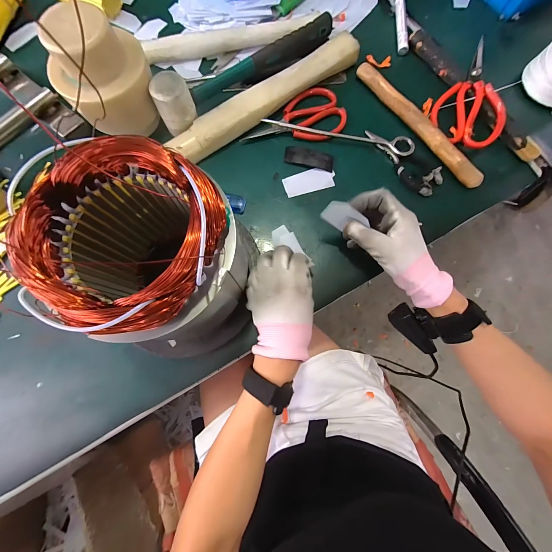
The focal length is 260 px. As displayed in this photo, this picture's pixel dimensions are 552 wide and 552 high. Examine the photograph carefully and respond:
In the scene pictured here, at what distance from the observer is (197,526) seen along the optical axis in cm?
25.4

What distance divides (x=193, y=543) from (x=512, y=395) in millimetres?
357

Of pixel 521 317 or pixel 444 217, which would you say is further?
pixel 521 317

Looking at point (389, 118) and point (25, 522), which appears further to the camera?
point (25, 522)

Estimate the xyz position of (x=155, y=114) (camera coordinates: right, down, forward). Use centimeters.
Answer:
(-16.7, -22.4, 36.2)

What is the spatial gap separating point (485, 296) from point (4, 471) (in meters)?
1.470

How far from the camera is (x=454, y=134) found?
0.383 m

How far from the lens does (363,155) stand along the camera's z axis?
0.383 m

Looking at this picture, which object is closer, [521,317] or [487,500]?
[487,500]

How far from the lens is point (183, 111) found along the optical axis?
1.126ft

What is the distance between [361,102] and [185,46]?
28.4 centimetres

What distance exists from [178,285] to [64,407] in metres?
0.263

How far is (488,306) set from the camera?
113.6cm

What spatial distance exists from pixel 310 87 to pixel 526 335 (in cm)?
156.1

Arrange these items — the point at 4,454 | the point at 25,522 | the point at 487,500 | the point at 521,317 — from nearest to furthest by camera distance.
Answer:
the point at 4,454
the point at 487,500
the point at 25,522
the point at 521,317

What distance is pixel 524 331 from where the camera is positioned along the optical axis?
4.133 ft

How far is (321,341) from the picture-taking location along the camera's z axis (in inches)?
21.55

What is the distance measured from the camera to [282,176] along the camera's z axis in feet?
1.241

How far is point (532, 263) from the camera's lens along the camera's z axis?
1172 mm

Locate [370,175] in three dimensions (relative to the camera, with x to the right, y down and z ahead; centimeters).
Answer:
(13.6, -14.6, 37.7)

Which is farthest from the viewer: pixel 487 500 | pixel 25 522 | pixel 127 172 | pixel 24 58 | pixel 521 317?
pixel 521 317

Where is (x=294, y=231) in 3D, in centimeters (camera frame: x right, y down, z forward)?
(2.6, -6.2, 36.6)

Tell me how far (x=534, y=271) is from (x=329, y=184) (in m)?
1.361
